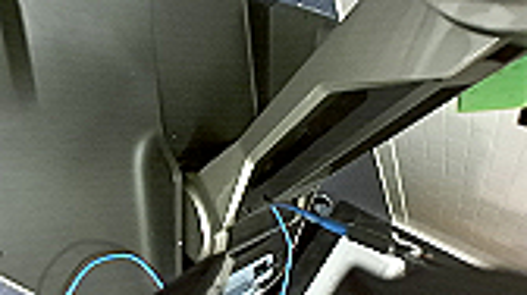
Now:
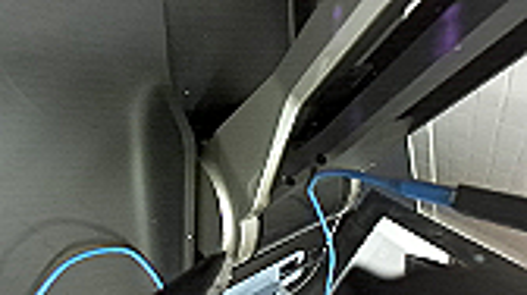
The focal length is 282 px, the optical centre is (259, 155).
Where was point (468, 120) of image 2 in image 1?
[423, 135]
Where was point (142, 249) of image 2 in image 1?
[143, 255]
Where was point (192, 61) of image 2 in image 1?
[178, 113]
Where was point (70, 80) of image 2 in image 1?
[93, 139]
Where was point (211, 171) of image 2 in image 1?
[195, 196]
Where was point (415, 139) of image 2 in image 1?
[382, 152]
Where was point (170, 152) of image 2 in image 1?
[164, 184]
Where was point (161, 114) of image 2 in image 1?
[156, 158]
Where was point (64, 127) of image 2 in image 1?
[88, 171]
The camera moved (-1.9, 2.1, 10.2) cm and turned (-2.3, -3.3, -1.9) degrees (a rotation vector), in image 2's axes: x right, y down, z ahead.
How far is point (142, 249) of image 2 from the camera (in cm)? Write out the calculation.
Same point in image 1: (143, 255)
Lens distortion: small
Without the rotation = (143, 255) rotated by (2.3, 3.3, 1.9) degrees = (160, 237)
Shift in x = 160 - 142 = 18 px
Pixels from centre = 160 - 259 = -99 px
Depth = (focal length * move right - pixels from centre * move ahead) / shift = (282 * (-1.9) - (-99) * 10.2) / 18 = (-535.8 - (-1009.8)) / 18 = 474 / 18 = 26.3 cm
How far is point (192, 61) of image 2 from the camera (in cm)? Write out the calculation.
Same point in image 1: (178, 113)
Lens distortion: small
Without the rotation = (178, 113) rotated by (2.3, 3.3, 1.9) degrees = (196, 100)
Shift in y = 100 - 61 = 39 px
Pixels from centre = 100 - 155 = -55 px
Depth = (focal length * move down - pixels from centre * move ahead) / shift = (282 * 2.1 - (-55) * 10.2) / 39 = (592.2 - (-561)) / 39 = 1153.2 / 39 = 29.6 cm
